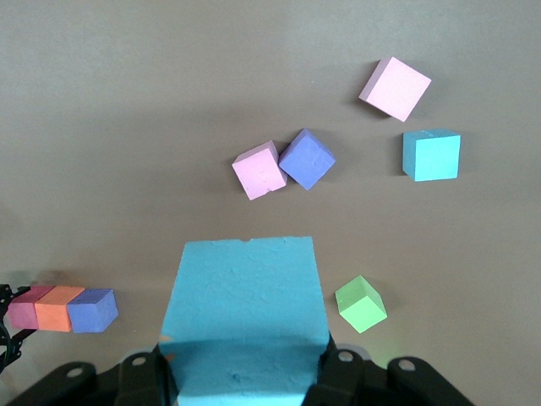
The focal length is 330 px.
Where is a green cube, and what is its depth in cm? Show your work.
Pixel: (361, 308)
Endpoints: (346, 284), (373, 324)
Size in pixels = sqrt((373 - 346)^2 + (324 - 284)^2) = 48 px
True size: about 8.1 cm
Depth = focal length * true size / size in pixels = 330 * 8.1 / 48 = 55.7 cm
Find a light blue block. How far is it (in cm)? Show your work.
Pixel: (245, 331)
Endpoints: (164, 321), (326, 321)
Size in pixels = 326 - 164 = 162 px
True size: about 5.9 cm
Depth = focal length * true size / size in pixels = 330 * 5.9 / 162 = 12.0 cm
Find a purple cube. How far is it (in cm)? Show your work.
Pixel: (93, 310)
Endpoints: (91, 289), (93, 331)
Size in pixels = sqrt((93 - 91)^2 + (331 - 289)^2) = 42 px
True size: about 8.1 cm
Depth = focal length * true size / size in pixels = 330 * 8.1 / 42 = 63.6 cm
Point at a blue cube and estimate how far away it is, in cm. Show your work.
Pixel: (431, 152)
Endpoints: (431, 129), (431, 179)
Size in pixels = 179 - 129 = 50 px
True size: about 7.4 cm
Depth = focal length * true size / size in pixels = 330 * 7.4 / 50 = 48.8 cm
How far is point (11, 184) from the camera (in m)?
0.58
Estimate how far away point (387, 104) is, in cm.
42.4
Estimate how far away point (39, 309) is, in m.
0.61
